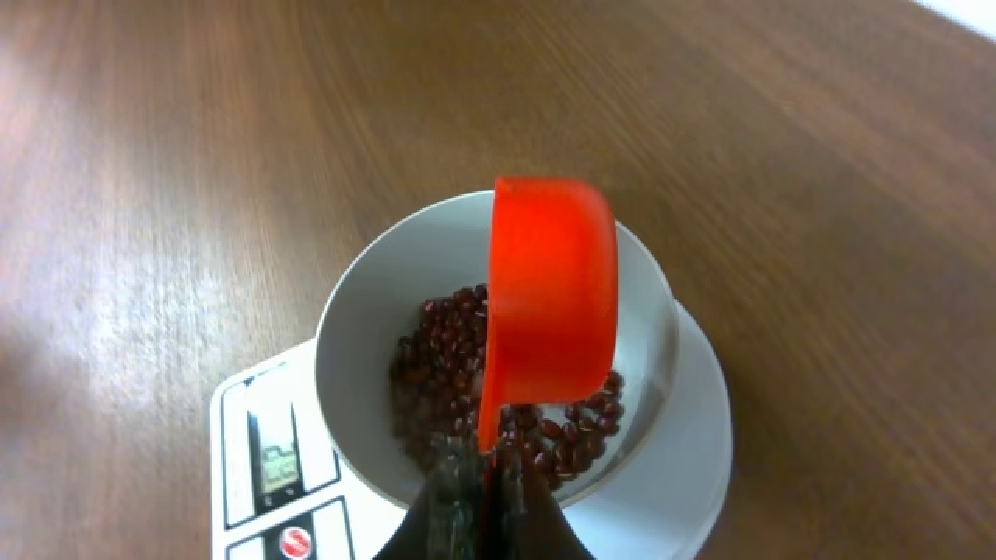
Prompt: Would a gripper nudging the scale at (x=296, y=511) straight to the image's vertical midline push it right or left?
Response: right

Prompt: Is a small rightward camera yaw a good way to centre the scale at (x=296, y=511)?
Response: no

